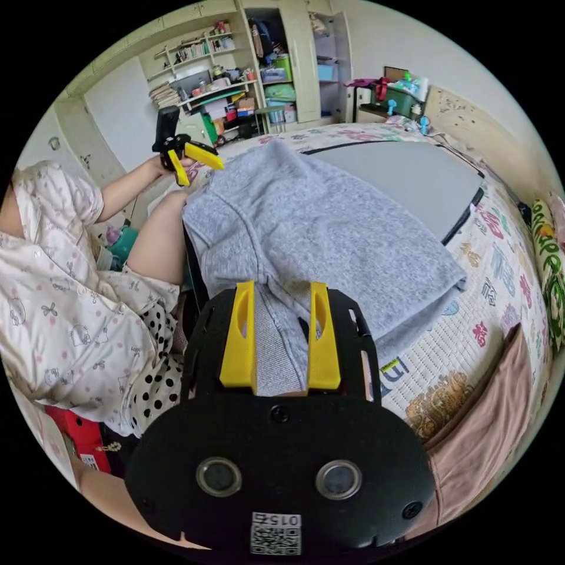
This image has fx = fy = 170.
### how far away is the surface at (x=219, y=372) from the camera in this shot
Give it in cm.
Looks like 6.2 cm.

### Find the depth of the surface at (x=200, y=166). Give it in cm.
Depth: 53.2 cm.

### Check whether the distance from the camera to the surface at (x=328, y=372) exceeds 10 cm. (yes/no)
No.

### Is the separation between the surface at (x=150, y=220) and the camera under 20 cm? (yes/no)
No.

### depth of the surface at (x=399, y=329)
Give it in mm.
The camera is 200 mm from the surface at (x=399, y=329).

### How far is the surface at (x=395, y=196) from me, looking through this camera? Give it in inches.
Somewhere near 11.7 in.

